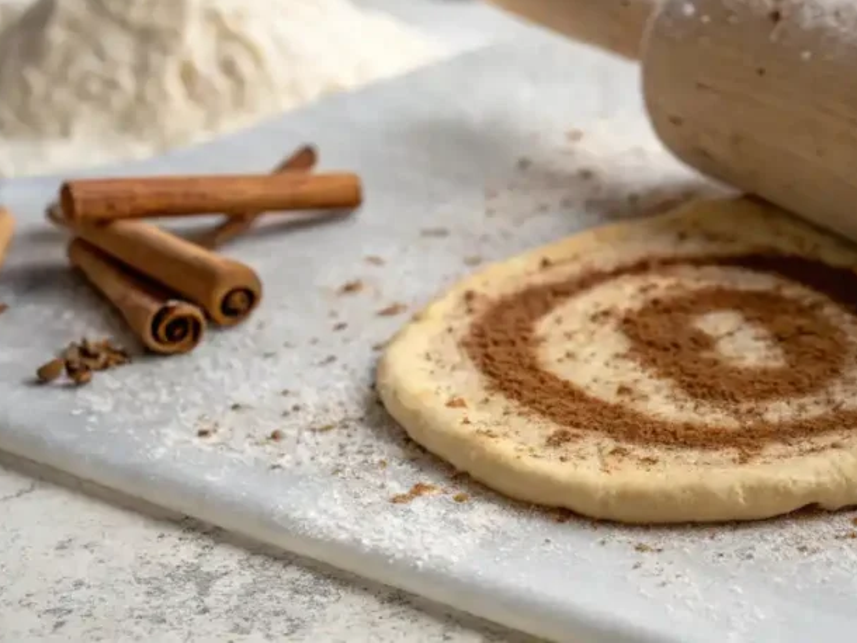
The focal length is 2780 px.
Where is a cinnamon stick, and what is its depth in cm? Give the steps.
Pixel: (207, 195)
Edges: (59, 201), (361, 188)
Size in pixels = √((361 − 59)² + (201 − 188)²) = 302 px
Physical size ≈ 7.8 cm
Distance from the camera = focal length × physical size / size in pixels = 2780 × 7.8 / 302 = 71.8 cm
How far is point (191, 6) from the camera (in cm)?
81.7
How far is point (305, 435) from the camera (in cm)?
63.1
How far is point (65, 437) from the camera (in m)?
0.629
